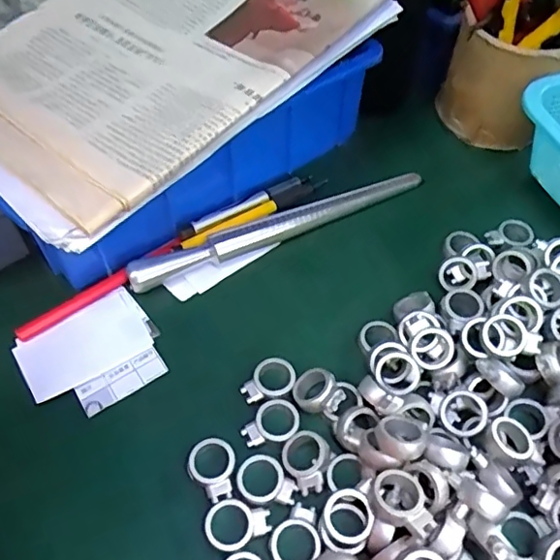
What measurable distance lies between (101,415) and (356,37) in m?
0.305

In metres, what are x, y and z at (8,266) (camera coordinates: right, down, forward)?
(-0.202, -0.010, 0.409)

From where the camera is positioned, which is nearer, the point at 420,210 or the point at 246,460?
the point at 246,460

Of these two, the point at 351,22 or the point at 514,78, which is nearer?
the point at 351,22

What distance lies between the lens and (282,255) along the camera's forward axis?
41.0 centimetres

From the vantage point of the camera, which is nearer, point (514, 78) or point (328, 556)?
point (328, 556)

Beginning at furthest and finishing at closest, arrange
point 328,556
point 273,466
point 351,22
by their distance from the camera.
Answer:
point 351,22 > point 273,466 > point 328,556

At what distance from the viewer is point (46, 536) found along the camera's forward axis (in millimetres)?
284

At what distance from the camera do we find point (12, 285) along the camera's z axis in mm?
409

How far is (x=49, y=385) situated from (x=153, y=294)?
93 millimetres

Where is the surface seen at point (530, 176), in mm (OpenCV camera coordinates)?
(205, -85, 451)

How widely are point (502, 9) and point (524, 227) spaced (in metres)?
0.156

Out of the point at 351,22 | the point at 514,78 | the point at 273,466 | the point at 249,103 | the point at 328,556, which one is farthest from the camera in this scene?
the point at 514,78

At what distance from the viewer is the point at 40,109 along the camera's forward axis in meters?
0.388

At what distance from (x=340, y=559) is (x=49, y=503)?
15.6 centimetres

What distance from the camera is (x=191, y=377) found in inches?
13.77

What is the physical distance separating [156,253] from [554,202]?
316 mm

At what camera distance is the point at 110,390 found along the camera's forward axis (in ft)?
1.132

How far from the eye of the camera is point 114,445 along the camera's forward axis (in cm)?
31.9

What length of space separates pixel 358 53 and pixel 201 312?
21.9 centimetres

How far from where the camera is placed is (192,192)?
0.384 meters

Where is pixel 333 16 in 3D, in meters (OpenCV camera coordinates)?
(0.037, -0.183, 0.383)

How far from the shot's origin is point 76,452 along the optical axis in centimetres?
31.8
